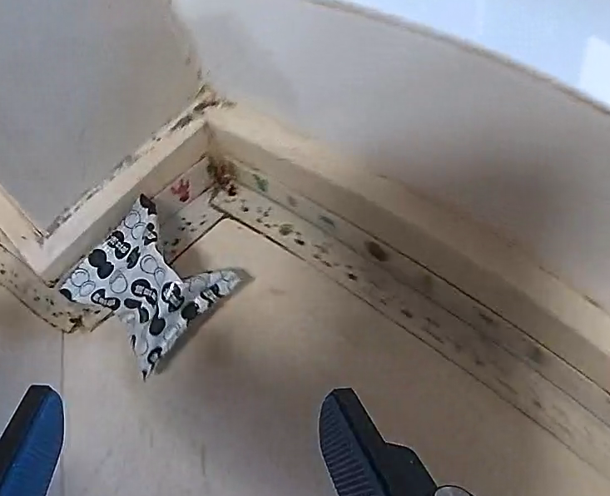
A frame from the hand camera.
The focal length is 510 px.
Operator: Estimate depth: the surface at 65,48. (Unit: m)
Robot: It's 0.174 m away.
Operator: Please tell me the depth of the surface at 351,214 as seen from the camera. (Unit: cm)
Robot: Looks like 19.7 cm.
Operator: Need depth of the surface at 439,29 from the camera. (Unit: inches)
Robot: Looks like 5.1 in.
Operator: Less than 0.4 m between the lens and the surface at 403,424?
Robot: Yes.
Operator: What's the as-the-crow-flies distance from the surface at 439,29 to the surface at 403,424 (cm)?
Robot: The distance is about 13.1 cm.
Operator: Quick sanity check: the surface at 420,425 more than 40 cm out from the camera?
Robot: No.
